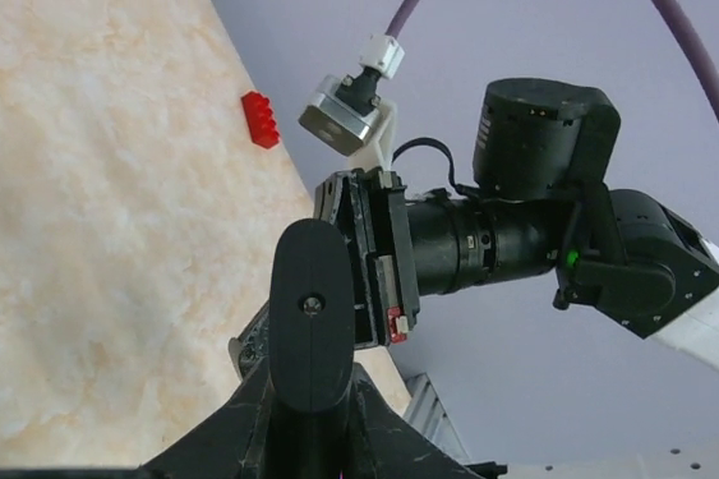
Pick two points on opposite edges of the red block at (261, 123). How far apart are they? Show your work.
Physical size ≈ 7.3 cm
Endpoints: (253, 90), (268, 148)
Size in pixels = √((268 - 253)² + (148 - 90)²) = 60 px
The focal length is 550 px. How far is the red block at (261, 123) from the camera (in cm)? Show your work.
Depth = focal length · physical size / size in pixels = 550 · 7.3 / 60 = 66.9 cm
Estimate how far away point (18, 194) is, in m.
0.378
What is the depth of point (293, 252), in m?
0.101
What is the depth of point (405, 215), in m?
0.302
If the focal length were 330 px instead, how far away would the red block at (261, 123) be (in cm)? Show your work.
Depth = focal length · physical size / size in pixels = 330 · 7.3 / 60 = 40.1 cm
